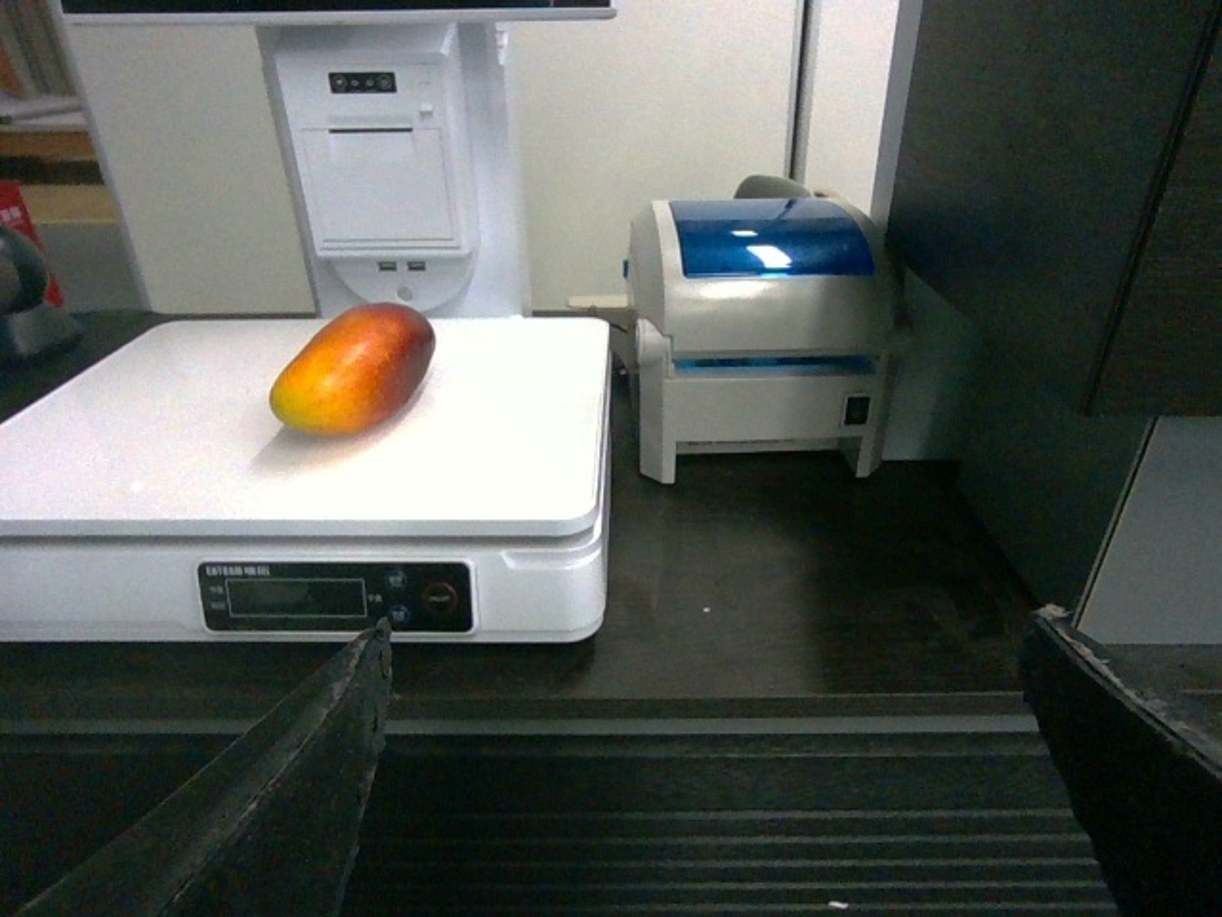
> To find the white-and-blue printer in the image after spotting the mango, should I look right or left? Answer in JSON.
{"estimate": "right"}
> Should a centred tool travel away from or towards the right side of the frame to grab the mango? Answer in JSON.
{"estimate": "away from"}
